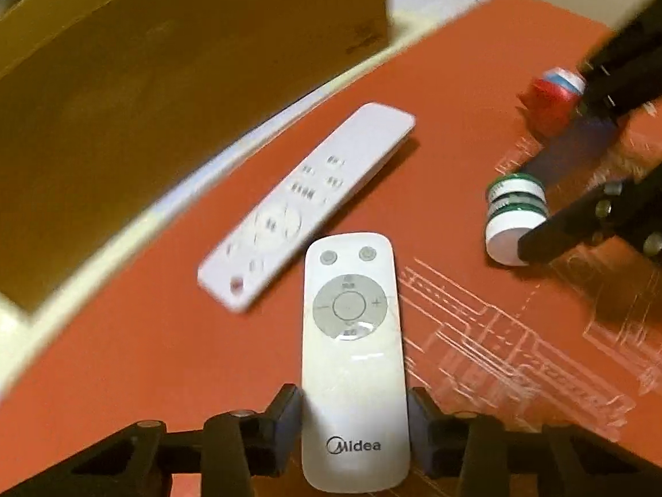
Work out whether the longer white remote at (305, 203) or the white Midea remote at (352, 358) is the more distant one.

The longer white remote

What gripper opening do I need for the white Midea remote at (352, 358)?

40 mm

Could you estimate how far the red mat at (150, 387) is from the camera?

186 mm

